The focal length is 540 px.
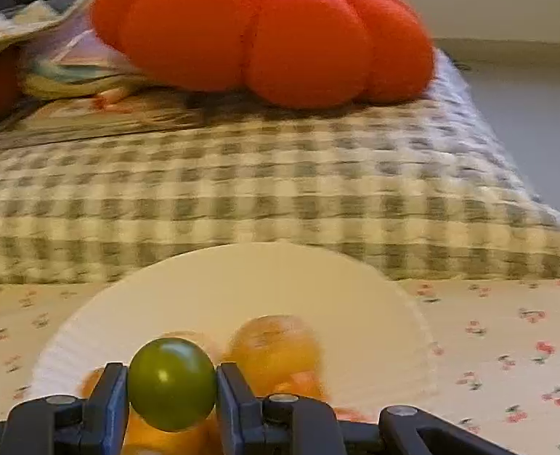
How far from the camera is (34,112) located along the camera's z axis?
0.59 m

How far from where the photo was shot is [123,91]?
0.59 metres

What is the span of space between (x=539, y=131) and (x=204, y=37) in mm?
1419

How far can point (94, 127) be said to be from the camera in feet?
1.74

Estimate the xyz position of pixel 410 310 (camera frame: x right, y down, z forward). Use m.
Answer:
(0.072, 0.044, 0.287)

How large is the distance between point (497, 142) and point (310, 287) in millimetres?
257

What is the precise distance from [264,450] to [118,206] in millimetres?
340

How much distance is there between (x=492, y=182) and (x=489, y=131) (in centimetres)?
12.8

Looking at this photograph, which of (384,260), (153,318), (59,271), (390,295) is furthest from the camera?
(59,271)

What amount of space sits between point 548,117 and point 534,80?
1.222 feet

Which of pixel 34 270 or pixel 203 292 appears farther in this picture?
pixel 34 270

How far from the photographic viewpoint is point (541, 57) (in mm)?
2073

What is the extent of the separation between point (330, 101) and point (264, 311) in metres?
0.22

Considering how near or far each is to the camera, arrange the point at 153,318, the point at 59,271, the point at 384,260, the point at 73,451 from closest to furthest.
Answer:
the point at 73,451 < the point at 153,318 < the point at 384,260 < the point at 59,271

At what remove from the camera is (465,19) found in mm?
2080

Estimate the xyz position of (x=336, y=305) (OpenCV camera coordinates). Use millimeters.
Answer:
(34, 45, 316)

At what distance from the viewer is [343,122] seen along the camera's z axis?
0.47 m

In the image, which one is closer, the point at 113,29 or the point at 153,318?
the point at 153,318

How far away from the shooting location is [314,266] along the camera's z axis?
337 millimetres

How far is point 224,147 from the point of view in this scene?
0.45 metres

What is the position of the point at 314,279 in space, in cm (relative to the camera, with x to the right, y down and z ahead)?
(2.2, 3.1, 33.2)

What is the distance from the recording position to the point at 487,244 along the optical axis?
366 millimetres

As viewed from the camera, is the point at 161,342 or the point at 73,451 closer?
the point at 73,451
